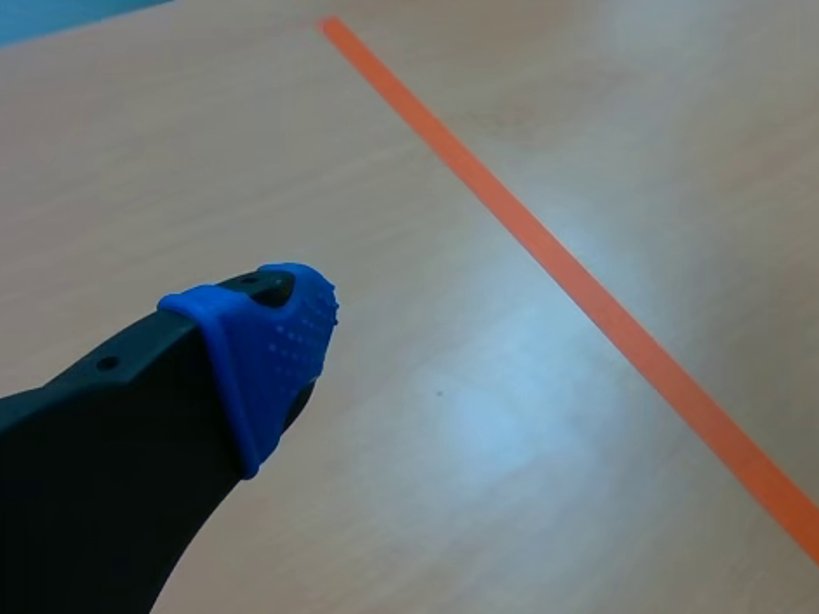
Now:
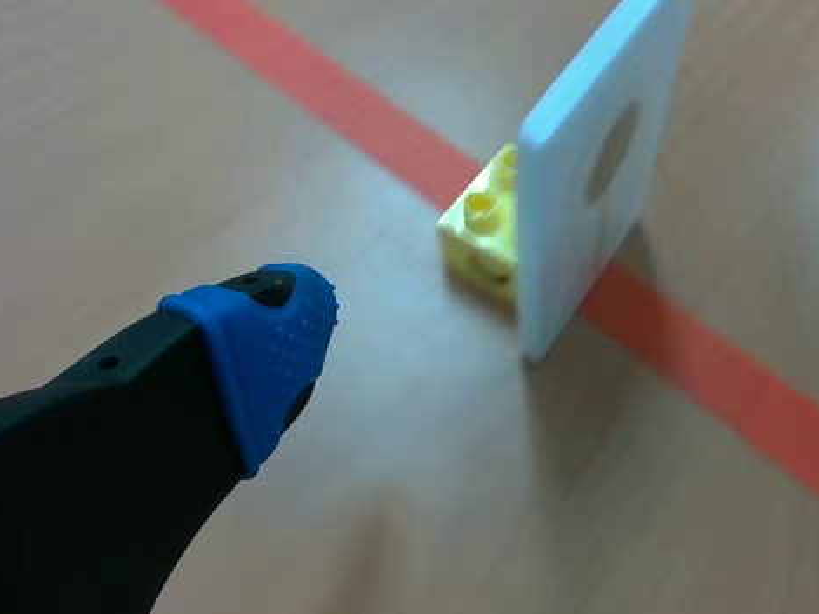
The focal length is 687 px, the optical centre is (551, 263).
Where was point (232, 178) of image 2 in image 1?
[504, 287]
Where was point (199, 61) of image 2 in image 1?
[494, 223]
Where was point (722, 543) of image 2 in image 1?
[713, 513]
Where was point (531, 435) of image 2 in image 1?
[629, 441]
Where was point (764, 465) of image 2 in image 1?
[744, 484]
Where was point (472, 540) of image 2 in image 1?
[592, 479]
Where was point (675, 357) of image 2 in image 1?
[710, 422]
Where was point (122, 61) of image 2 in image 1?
[458, 217]
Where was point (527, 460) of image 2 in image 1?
[625, 451]
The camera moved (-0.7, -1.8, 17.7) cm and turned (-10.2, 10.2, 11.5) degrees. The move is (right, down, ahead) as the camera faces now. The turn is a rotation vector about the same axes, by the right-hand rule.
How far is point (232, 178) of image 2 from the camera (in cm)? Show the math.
In image 1: (504, 287)
Lens distortion: small
With the camera's turn undone = (504, 287) rotated by (10.2, -10.2, -11.5) degrees = (371, 185)
Disparity in x = 371 - 232 = 139 px
Pixels from centre = 371 - 551 = -180 px
Depth = (focal length * move right - pixels from centre * move ahead) / disparity = (687 * (-0.7) - (-180) * 17.7) / 139 = (-480.9 - (-3186)) / 139 = 2705.1 / 139 = 19.5 cm
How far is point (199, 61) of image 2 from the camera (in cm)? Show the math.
In image 1: (494, 223)
Lens distortion: small
With the camera's turn undone = (494, 223) rotated by (10.2, -10.2, -11.5) degrees = (345, 121)
Disparity in x = 345 - 199 = 146 px
Pixels from centre = 345 - 551 = -206 px
Depth = (focal length * move right - pixels from centre * move ahead) / disparity = (687 * (-0.7) - (-206) * 17.7) / 146 = (-480.9 - (-3646.2)) / 146 = 3165.3 / 146 = 21.7 cm
